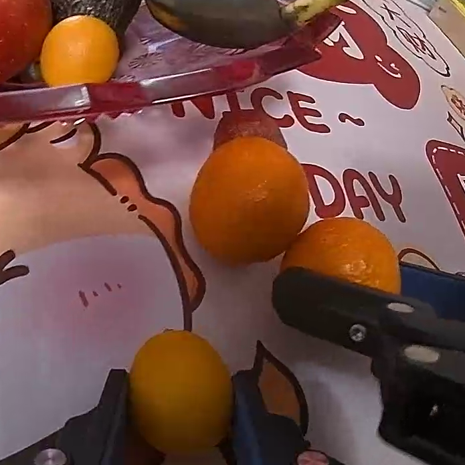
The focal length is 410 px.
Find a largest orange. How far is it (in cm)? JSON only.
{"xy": [249, 208], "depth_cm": 12.7}
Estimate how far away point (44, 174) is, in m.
0.156
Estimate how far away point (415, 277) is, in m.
0.135
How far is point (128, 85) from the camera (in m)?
0.089
